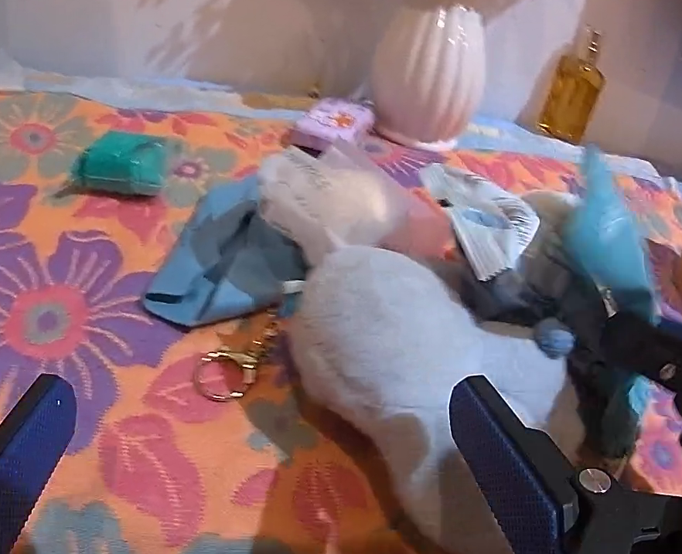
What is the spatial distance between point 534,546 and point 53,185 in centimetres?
27.6

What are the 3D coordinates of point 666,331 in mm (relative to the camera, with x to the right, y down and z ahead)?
(112, 20, 134)

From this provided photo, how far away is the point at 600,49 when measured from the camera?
0.450m

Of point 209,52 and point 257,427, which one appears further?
point 209,52

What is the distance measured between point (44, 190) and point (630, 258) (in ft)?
0.935

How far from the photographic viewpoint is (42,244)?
198mm

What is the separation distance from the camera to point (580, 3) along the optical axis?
1.343 feet

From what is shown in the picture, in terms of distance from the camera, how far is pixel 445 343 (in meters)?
0.148

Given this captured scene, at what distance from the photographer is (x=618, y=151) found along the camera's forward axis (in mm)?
553

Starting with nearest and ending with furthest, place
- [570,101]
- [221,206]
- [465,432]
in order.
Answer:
[465,432] < [221,206] < [570,101]

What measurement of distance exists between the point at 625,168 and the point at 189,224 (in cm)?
46.3

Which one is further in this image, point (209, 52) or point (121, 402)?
point (209, 52)

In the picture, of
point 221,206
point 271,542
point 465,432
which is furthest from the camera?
point 221,206

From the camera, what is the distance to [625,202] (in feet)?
1.245

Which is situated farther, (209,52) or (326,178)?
(209,52)

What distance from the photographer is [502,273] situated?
0.517ft

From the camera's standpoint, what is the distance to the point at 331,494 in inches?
5.90

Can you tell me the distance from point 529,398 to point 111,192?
0.754 feet

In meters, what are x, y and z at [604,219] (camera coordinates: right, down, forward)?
(0.092, -0.018, 0.145)

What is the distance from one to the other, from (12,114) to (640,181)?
0.585 m

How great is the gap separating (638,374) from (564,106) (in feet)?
1.411

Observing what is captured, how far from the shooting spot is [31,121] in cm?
26.7

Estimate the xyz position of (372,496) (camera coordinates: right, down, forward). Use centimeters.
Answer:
(1.3, 7.6, 15.3)
